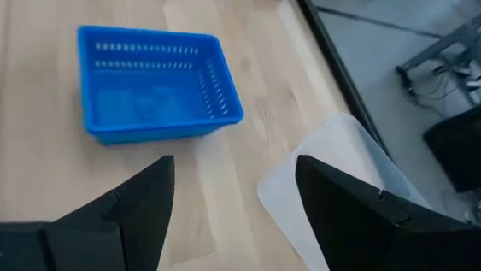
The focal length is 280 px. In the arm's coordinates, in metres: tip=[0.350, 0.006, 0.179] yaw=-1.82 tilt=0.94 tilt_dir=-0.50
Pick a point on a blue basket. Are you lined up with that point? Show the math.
Blue basket: pixel (159, 91)
Going straight down, the gripper lands at: (156, 233)
Gap right in the picture ≈ -0.013 m
Gap up in the picture ≈ 0.155 m
Picture right, in the arm's axes = (cos(yaw), sin(yaw)) = (cos(-1.82), sin(-1.82)) = (-0.247, -0.969)
Picture up, in the arm's axes = (-sin(yaw), cos(yaw)) = (0.969, -0.247)
Move = gap right · picture right + gap up · picture up = -0.013 · (-0.247, -0.969) + 0.155 · (0.969, -0.247) = (0.153, -0.026) m
New position = tip + move = (0.350, 0.006) + (0.153, -0.026) = (0.503, -0.020) m
Length of the move = √(0.153² + (-0.026)²) = 0.155 m
Lined up (within 0.02 m)? 0.155 ≥ 0.02, so no
